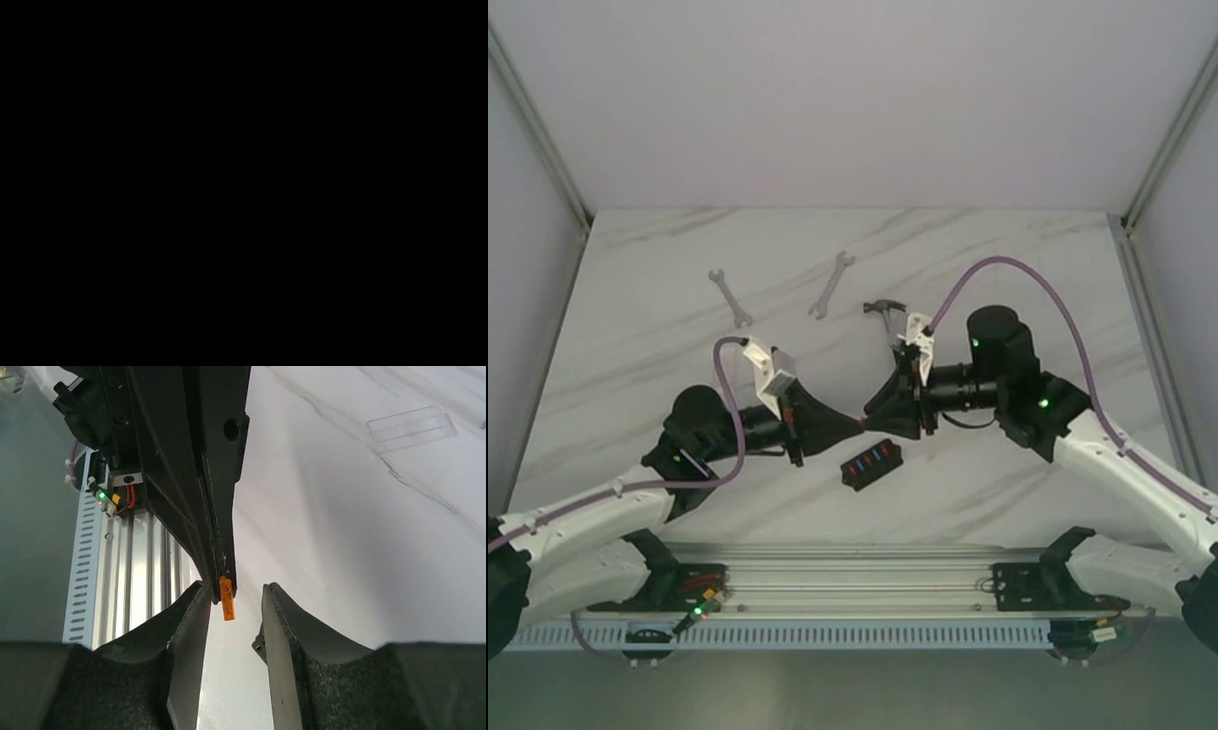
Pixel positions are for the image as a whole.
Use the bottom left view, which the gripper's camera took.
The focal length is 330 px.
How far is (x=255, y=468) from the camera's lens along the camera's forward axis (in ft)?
1.493

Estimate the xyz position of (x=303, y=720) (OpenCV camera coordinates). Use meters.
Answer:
(0.012, 0.034, 0.064)

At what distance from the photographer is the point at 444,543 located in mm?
358

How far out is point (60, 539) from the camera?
18.65 inches

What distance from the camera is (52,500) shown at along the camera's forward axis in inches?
20.21

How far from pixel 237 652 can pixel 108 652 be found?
29.9cm

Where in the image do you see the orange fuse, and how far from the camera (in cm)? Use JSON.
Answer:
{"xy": [227, 599], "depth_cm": 16.3}

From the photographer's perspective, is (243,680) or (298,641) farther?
(243,680)

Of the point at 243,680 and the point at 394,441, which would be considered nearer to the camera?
the point at 243,680

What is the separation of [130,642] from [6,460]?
667 millimetres

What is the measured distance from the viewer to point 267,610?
0.124 meters

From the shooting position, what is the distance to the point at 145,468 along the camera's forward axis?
0.178 m

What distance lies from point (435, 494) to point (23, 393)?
773 millimetres

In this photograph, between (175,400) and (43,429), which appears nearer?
(175,400)

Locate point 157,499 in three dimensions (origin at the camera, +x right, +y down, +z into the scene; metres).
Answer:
(-0.050, -0.028, 0.194)

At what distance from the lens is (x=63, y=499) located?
0.508 meters

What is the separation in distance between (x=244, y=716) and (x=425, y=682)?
1.094 ft

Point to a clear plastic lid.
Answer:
(410,429)

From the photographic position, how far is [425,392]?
0.452 meters
